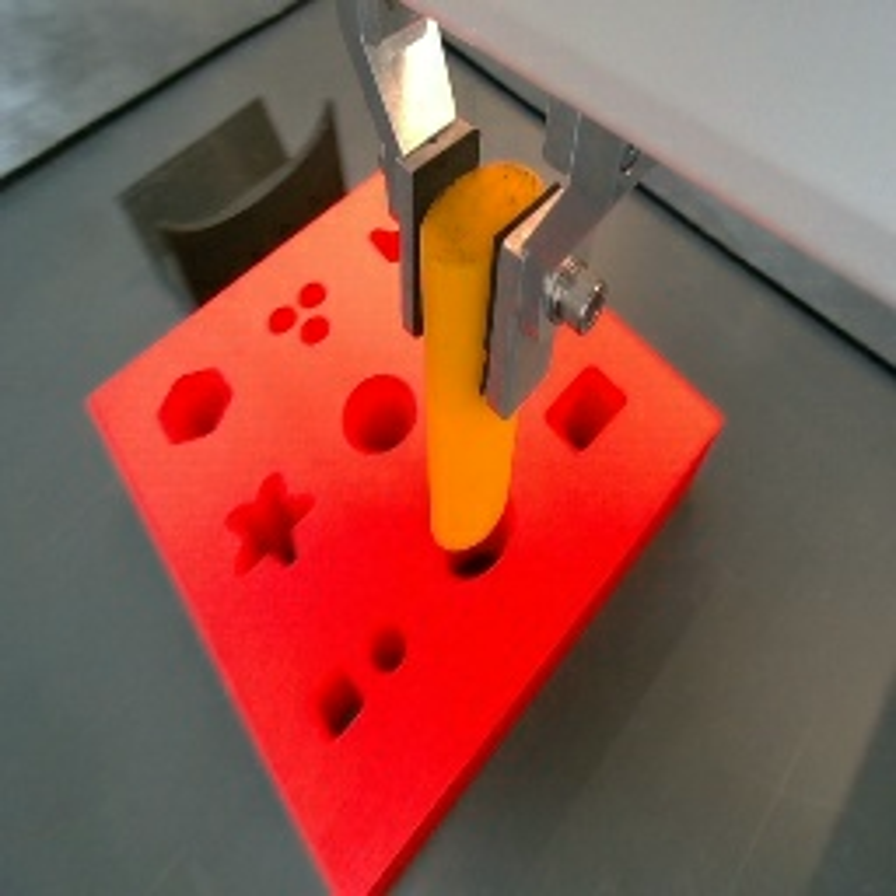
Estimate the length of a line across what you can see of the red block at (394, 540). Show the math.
True size ≈ 23.4 cm
Opposite edges: (152, 349), (551, 663)
Size in the image = √((551 - 152)² + (663 - 349)²) = 508 px
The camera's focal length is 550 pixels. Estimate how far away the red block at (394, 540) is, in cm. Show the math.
Depth = focal length × true size / size in the image = 550 × 23.4 / 508 = 25.3 cm
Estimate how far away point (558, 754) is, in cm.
24.9
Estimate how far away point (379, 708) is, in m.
0.213
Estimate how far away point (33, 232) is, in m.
0.408
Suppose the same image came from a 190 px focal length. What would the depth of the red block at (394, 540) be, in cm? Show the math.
Depth = focal length × true size / size in the image = 190 × 23.4 / 508 = 8.8 cm
